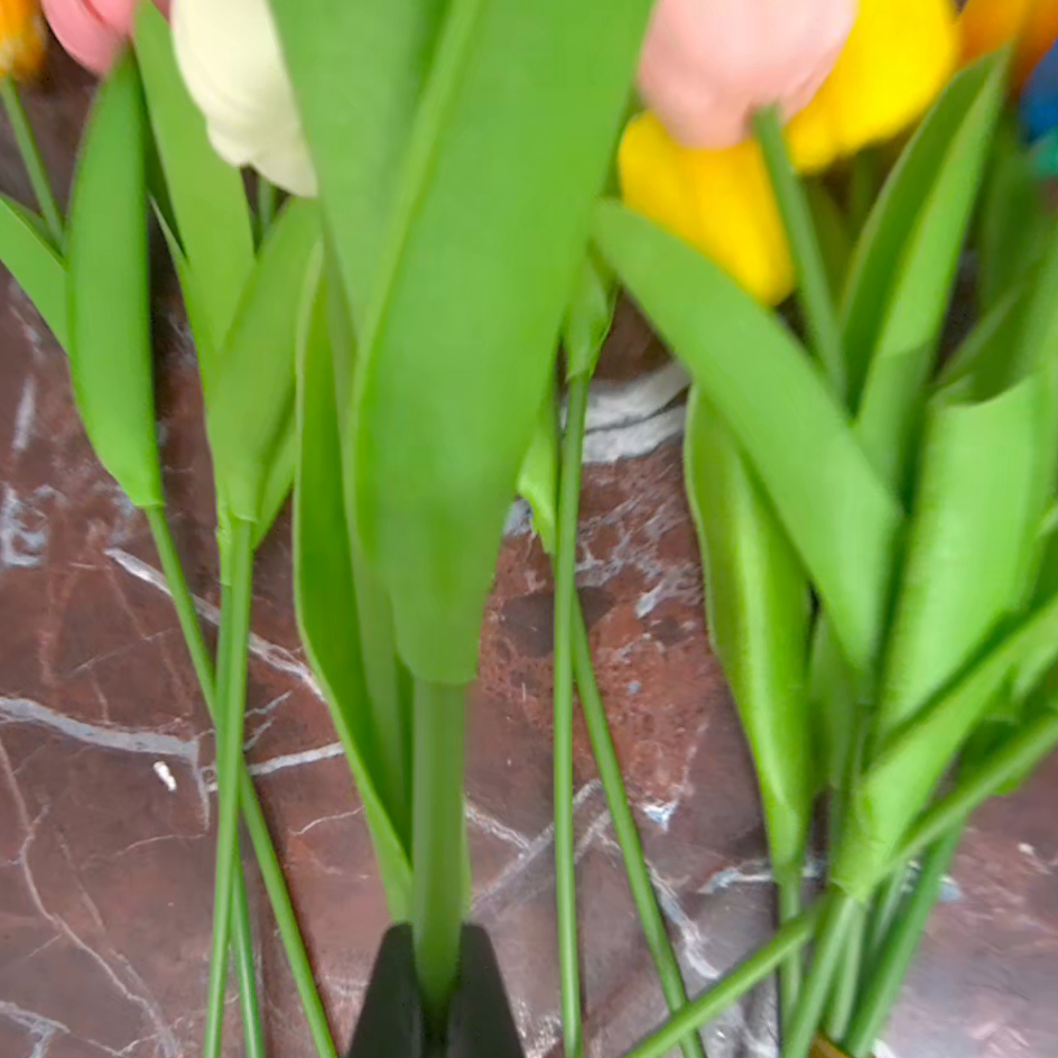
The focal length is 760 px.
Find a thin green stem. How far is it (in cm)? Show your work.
Pixel: (9, 89)
Edges: (4, 78), (62, 247)
Span in the image = sqrt((62 - 4)**2 + (247 - 78)**2) = 179 px
True span ~ 4.8 cm
Depth = focal length * true span / span in the image = 760 * 4.8 / 179 = 20.4 cm
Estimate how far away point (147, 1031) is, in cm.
22.4
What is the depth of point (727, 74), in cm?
12.3
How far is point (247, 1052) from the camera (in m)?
0.210
